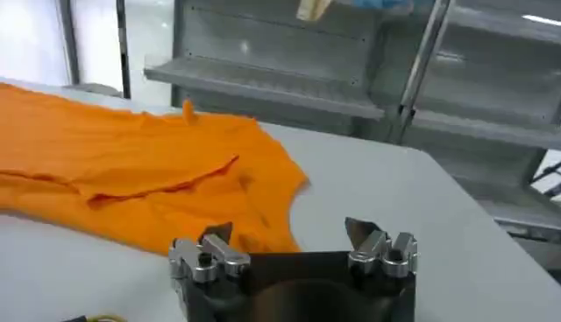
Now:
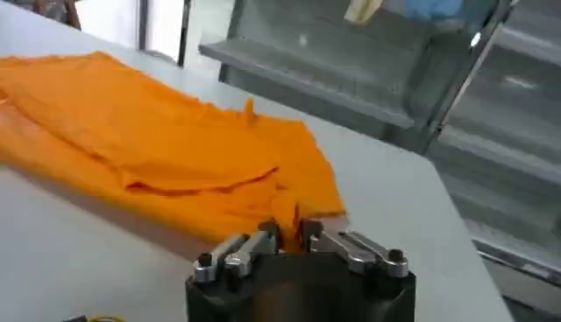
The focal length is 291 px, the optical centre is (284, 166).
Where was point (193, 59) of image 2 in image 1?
[139, 87]
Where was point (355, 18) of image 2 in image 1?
[308, 17]
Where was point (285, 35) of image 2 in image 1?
[233, 45]
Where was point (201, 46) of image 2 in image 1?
[146, 71]
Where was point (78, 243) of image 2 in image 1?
out of view
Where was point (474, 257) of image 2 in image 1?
[522, 256]
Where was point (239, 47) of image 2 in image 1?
[188, 65]
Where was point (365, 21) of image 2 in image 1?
[317, 18]
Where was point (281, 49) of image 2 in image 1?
[232, 60]
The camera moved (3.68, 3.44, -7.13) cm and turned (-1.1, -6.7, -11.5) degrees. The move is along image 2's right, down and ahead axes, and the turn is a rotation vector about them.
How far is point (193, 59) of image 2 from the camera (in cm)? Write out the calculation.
Match in image 1: (139, 87)
Lens distortion: small
With the camera's turn undone = (139, 87) rotated by (1.1, 6.7, 11.5) degrees = (196, 62)
Parallax in x = 196 - 193 = 3 px, too small to triangulate
Depth ≈ 123.9 cm
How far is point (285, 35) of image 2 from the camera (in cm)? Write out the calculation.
Match in image 1: (233, 45)
Lens distortion: small
With the camera's turn undone = (233, 45) rotated by (1.1, 6.7, 11.5) degrees = (293, 35)
Parallax in x = 293 - 285 = 8 px, too small to triangulate
Depth ≈ 142.0 cm
